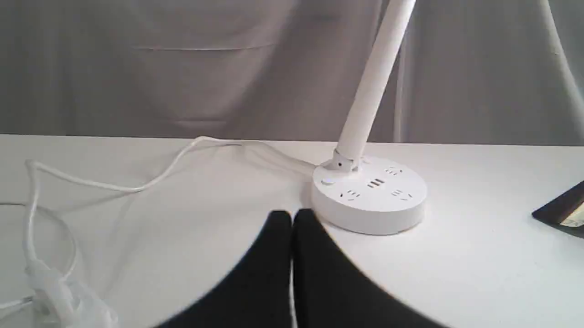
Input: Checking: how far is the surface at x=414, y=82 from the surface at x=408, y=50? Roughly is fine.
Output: A string stretched from the surface at x=414, y=82 to the surface at x=408, y=50 would measure 0.12 m.
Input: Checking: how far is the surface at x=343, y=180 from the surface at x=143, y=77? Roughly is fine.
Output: A string stretched from the surface at x=343, y=180 to the surface at x=143, y=77 would measure 1.11 m.
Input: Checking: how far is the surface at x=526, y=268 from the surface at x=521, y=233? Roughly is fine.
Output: A string stretched from the surface at x=526, y=268 to the surface at x=521, y=233 would measure 0.06 m.
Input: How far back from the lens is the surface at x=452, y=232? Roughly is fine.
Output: From the viewpoint of this photo, the surface at x=452, y=232 is 0.48 m away.
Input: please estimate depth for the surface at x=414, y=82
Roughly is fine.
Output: The z-distance from the camera to the surface at x=414, y=82 is 1.48 m.
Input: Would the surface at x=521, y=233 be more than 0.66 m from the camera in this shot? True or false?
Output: False.
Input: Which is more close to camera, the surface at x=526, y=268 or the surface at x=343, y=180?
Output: Depth-wise, of the surface at x=526, y=268 and the surface at x=343, y=180, the nearer is the surface at x=526, y=268.
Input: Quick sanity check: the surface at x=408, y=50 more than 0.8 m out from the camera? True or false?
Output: True.
